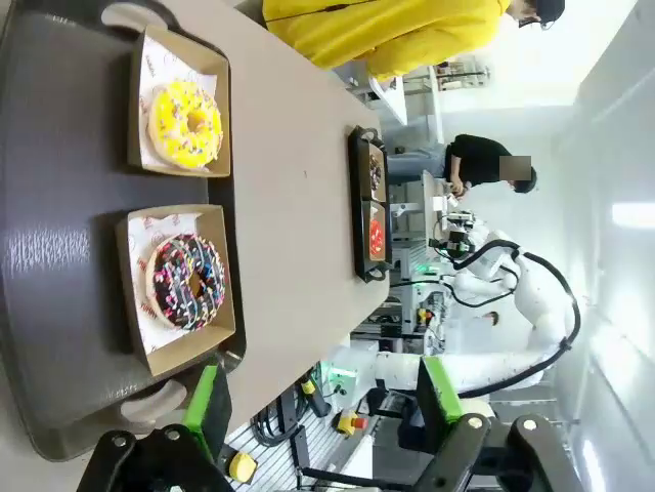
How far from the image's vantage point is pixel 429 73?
152.55 inches

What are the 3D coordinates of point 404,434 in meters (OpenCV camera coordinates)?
(0.677, 1.595, 2.919)

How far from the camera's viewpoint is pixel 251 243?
502 mm

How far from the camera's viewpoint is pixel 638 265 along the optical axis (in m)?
2.251

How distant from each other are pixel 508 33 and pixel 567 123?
138.4 centimetres

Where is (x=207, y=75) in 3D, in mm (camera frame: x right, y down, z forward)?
(-141, -207, 388)

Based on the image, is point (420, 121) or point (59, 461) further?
point (420, 121)

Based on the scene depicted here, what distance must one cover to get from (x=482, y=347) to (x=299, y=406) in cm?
208.4

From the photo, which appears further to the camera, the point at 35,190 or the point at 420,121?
the point at 420,121

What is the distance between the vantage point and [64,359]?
9.40 inches

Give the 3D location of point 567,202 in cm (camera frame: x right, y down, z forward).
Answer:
(308.6, -62.2, 404.0)

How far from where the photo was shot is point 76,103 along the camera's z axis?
0.819ft

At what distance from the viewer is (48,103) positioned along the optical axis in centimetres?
22.4

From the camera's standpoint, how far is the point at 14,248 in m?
0.204

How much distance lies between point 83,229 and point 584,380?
435.9 centimetres

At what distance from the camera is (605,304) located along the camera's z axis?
2.869 meters

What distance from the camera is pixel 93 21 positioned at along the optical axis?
24.7cm

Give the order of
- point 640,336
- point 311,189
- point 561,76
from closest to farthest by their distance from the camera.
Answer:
point 311,189
point 640,336
point 561,76

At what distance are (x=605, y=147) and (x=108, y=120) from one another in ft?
13.220

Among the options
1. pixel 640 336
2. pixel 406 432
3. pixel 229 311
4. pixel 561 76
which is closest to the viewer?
pixel 229 311

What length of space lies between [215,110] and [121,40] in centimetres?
13.2

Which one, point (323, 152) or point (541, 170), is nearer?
point (323, 152)

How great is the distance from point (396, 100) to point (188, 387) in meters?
1.482
